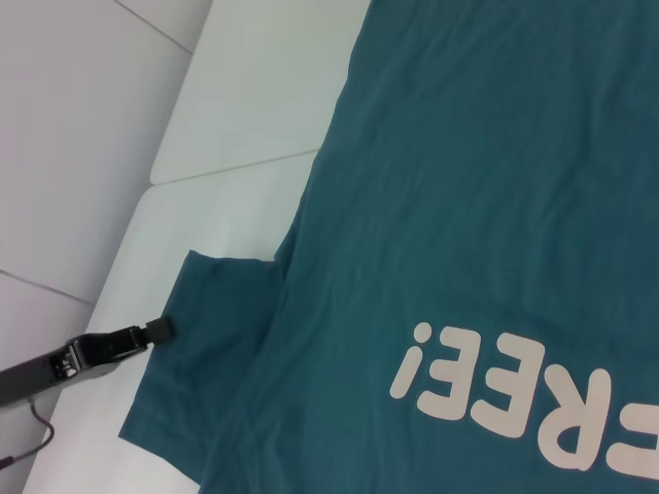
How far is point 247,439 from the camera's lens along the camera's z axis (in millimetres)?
469

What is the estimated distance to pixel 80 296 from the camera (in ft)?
2.751

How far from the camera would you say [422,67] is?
505 mm

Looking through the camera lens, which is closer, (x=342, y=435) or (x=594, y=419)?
(x=594, y=419)

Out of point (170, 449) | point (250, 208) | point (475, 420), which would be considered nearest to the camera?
point (475, 420)

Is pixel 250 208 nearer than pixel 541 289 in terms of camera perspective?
No

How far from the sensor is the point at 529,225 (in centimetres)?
37.1

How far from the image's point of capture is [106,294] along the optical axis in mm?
790

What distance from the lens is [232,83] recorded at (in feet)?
2.524

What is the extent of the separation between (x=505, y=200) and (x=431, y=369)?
0.115 metres

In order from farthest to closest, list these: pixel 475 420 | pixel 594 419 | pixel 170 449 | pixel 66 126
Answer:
pixel 66 126
pixel 170 449
pixel 475 420
pixel 594 419

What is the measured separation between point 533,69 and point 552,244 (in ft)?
0.440

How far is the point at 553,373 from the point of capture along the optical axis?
1.066ft

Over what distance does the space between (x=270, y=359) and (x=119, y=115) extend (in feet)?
1.728

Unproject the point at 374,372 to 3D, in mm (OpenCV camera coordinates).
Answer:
(26, 81, 413)

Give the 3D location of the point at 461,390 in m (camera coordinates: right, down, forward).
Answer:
(0.073, 0.081, 0.361)

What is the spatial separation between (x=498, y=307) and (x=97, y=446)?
474mm

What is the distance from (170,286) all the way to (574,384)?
18.39 inches

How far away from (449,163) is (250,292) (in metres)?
0.197

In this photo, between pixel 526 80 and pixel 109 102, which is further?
pixel 109 102

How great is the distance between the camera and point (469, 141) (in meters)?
0.435

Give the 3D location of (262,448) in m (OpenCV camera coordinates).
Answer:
(-0.053, 0.144, 0.456)

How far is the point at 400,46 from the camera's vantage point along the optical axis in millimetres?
538
